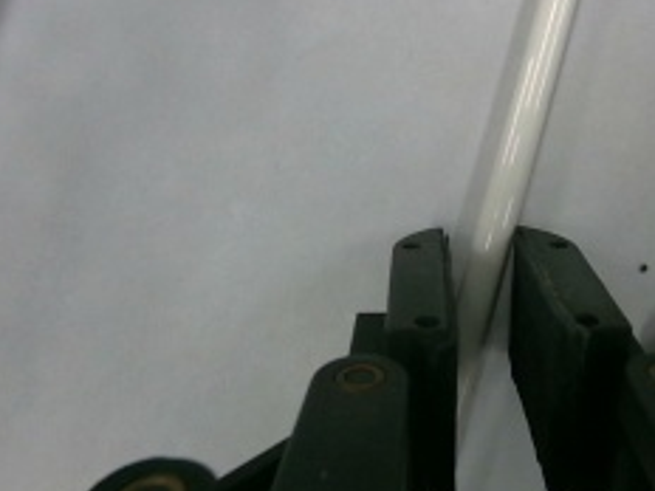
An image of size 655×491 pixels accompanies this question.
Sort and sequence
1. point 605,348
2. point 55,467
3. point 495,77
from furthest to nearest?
point 55,467 → point 495,77 → point 605,348

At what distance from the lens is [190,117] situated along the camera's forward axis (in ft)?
0.364

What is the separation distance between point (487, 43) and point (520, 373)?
0.177ft

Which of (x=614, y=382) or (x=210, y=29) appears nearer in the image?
(x=614, y=382)

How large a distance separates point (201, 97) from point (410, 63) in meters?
0.036

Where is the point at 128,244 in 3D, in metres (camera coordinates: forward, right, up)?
(0.117, -0.035, 0.000)

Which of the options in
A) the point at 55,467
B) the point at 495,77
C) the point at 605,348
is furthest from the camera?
the point at 55,467

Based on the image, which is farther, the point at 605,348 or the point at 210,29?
the point at 210,29

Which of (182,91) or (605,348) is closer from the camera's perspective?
(605,348)

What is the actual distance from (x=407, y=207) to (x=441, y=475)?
0.158ft

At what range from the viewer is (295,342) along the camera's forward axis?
11.4cm

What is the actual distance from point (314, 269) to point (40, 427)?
0.061 meters

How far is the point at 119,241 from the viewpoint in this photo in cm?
11.7

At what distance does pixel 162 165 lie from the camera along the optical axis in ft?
0.371

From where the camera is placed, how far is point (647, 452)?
5.6cm

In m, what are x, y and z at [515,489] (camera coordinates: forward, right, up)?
(0.110, 0.035, -0.045)

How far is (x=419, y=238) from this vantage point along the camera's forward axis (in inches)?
4.01

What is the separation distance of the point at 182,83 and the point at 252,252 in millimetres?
31

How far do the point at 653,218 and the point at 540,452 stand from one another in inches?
1.88

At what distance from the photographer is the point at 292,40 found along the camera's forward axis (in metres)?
0.105

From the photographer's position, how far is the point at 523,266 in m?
0.083

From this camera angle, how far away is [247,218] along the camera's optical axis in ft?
0.367

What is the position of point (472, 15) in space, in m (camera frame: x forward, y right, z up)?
(0.099, 0.024, 0.038)
